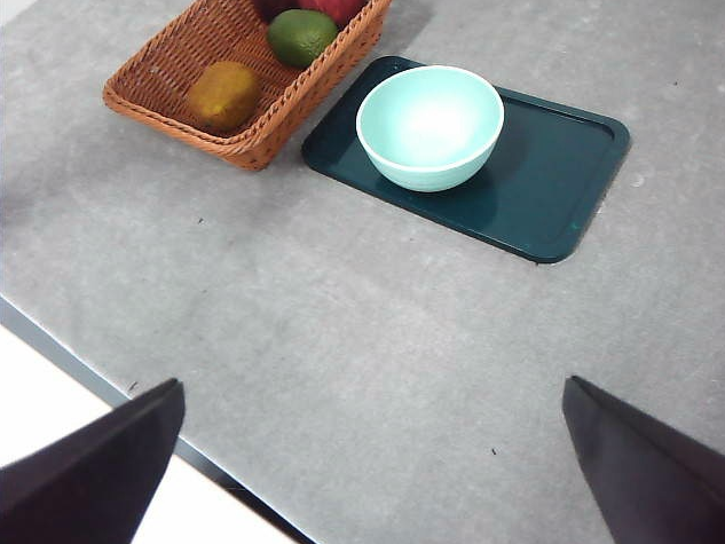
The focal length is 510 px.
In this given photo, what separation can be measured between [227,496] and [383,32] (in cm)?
49.1

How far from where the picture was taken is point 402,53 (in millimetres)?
557

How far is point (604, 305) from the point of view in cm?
38.0

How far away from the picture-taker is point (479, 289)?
40.2 centimetres

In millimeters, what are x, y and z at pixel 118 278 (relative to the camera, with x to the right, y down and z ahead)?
(-214, 6, 461)

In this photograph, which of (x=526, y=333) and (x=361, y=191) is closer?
(x=526, y=333)

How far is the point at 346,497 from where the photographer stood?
0.341m

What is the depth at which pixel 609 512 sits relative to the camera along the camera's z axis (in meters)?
0.102

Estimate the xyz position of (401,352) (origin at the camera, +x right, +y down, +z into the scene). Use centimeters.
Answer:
(2.9, 6.0, 38.6)

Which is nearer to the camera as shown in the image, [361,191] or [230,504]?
[230,504]

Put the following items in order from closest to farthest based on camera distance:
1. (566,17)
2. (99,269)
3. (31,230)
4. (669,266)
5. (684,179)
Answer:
(669,266) → (684,179) → (99,269) → (31,230) → (566,17)

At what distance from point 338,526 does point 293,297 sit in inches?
6.81

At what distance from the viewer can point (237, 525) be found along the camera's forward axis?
0.346 meters

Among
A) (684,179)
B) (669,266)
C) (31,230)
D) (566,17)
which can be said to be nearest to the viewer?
(669,266)

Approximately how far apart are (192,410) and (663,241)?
38.1 cm

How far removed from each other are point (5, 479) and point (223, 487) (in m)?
0.310

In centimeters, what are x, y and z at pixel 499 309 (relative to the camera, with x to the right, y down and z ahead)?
(10.5, 2.9, 39.1)

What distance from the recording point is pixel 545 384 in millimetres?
357

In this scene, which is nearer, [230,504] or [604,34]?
[230,504]

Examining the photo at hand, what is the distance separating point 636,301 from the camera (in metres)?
0.377

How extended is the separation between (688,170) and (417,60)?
283mm

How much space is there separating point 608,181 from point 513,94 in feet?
0.428

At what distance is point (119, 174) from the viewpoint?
1.730ft
